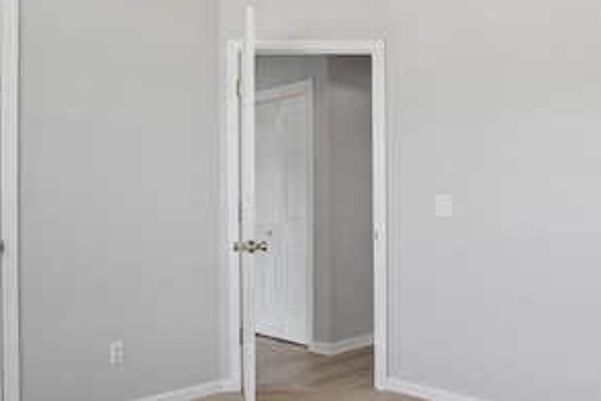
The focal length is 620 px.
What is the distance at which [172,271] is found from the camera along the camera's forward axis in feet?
11.8

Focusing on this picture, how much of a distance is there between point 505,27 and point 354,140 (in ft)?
6.23

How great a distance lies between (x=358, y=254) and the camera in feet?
16.2

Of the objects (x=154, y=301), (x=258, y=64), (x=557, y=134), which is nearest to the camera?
(x=557, y=134)

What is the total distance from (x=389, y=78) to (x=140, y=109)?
1.44 m

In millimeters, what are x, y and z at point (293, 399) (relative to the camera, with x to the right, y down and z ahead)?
(-32, 1165, 3577)

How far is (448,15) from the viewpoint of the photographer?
340 centimetres

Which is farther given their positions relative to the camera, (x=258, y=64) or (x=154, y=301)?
(x=258, y=64)

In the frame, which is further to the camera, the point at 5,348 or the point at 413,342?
the point at 413,342

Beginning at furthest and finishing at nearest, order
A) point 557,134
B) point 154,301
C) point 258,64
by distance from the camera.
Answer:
point 258,64, point 154,301, point 557,134

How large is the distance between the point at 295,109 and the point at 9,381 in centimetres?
298

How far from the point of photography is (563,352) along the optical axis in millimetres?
2891

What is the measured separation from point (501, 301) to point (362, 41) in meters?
1.72

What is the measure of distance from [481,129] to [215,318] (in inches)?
75.1

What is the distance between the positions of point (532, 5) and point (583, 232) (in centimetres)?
117

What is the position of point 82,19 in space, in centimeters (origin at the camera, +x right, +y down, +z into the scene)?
(-109, -92, 327)

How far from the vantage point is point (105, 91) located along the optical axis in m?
3.35

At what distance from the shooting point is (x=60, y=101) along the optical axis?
10.5 feet

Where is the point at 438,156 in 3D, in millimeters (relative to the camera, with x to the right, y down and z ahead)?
(794, -248, 3455)

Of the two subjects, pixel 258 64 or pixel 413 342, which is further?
pixel 258 64

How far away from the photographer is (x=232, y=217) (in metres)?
3.76

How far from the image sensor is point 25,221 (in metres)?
3.07

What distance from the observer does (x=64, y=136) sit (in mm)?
3207
